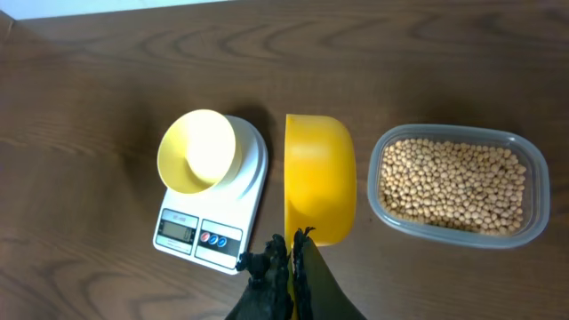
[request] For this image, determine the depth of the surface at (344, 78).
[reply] 17.4 in
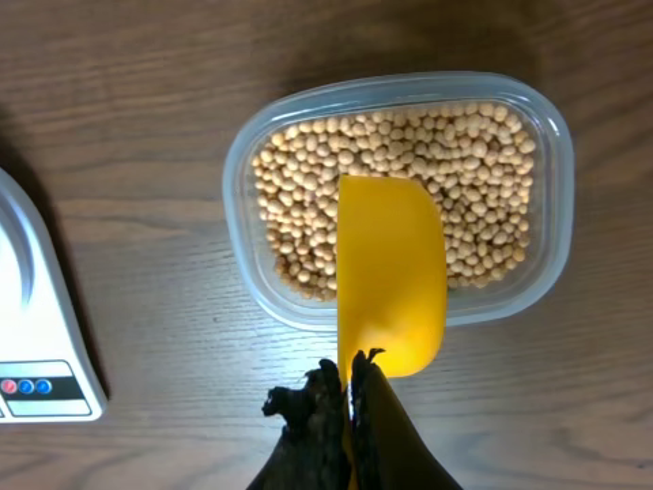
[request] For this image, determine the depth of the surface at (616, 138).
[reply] 10.0 in
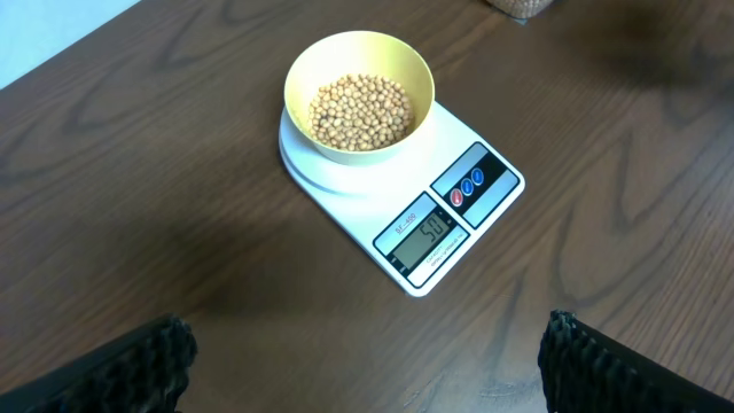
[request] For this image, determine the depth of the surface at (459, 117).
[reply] 15.0 in
